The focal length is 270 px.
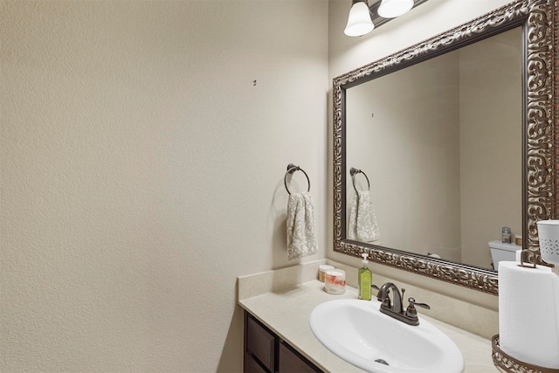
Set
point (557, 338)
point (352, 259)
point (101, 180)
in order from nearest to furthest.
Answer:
1. point (557, 338)
2. point (101, 180)
3. point (352, 259)

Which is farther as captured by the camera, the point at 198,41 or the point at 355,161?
the point at 355,161

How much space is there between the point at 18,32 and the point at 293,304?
4.70ft

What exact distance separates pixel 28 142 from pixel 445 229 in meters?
1.55

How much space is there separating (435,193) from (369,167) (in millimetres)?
361

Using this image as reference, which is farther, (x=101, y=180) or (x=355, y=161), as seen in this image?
(x=355, y=161)

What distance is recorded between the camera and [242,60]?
1.31m

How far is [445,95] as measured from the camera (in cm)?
111

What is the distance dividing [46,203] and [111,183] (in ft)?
0.65

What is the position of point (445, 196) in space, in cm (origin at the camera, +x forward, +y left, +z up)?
(110, -68, -4)

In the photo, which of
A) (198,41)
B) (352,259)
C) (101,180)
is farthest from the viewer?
(352,259)

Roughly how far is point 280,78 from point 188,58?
0.48m

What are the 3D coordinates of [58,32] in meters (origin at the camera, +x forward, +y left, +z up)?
(0.93, 0.76, 0.53)

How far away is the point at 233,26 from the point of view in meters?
1.29

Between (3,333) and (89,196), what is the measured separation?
480 mm

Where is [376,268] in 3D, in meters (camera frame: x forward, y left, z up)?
(1.33, -0.47, -0.40)

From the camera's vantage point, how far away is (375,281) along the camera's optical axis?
52.0 inches

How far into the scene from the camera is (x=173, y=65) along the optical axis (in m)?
1.14

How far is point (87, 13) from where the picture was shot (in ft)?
3.22

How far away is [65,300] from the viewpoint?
0.95 metres

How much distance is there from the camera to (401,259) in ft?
3.95

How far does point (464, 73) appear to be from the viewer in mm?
1040
